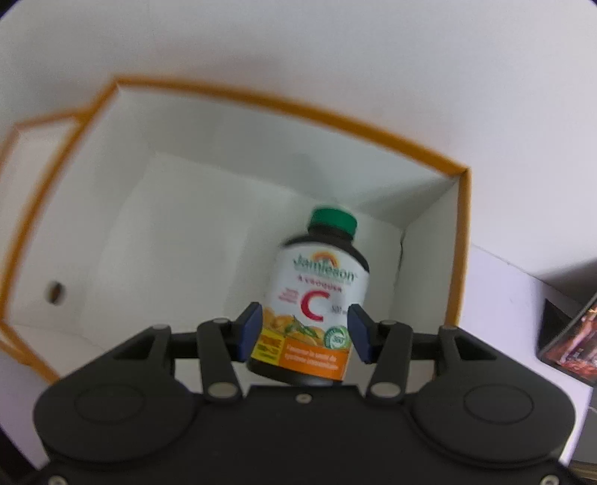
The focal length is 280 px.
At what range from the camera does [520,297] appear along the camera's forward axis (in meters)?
0.29

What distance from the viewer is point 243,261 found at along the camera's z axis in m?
0.25

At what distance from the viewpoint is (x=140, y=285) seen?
228 mm

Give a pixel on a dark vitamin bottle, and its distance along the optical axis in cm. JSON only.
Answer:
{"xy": [317, 298], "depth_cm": 16.6}

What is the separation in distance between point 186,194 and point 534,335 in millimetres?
485

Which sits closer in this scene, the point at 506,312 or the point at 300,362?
the point at 300,362

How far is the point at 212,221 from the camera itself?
25.3cm

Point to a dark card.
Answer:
(571, 351)

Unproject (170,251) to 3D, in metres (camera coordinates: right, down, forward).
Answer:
(-0.130, -0.006, 0.241)

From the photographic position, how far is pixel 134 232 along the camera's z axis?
238 millimetres

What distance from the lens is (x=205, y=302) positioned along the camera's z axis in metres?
0.23

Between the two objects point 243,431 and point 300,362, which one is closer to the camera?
point 243,431

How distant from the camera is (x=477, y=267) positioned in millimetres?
294

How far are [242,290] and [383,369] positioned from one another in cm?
19.0

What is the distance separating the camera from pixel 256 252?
0.25 metres

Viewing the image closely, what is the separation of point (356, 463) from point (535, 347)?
1.374 feet

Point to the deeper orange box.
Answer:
(460, 243)

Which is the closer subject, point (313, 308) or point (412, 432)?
point (412, 432)

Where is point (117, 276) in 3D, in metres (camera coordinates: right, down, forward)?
(-0.186, 0.019, 0.226)

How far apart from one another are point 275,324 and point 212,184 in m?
0.17
